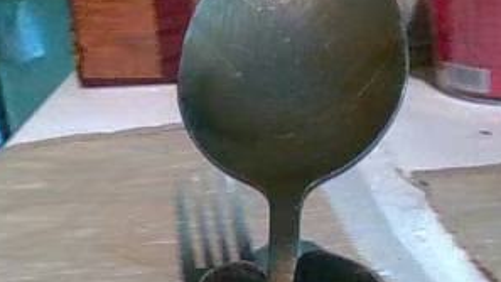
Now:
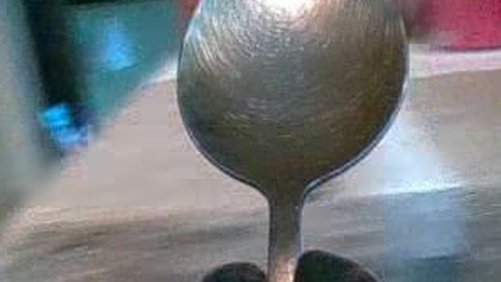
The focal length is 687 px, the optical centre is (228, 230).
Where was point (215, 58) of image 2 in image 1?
moved
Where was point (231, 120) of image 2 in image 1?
moved
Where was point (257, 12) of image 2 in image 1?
moved
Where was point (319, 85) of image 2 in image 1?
moved
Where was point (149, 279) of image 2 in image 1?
out of view
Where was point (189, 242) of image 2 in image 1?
out of view
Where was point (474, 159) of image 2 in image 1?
out of view
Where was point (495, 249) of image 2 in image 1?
out of view
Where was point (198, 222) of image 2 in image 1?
out of view
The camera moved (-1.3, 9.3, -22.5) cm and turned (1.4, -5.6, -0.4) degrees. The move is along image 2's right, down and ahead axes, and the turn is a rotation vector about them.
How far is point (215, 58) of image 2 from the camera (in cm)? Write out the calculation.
In image 1: it moved, so can't triangulate
Estimated depth ≈ 12.2 cm
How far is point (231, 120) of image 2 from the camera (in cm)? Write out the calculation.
In image 1: it moved, so can't triangulate
Estimated depth ≈ 12.0 cm
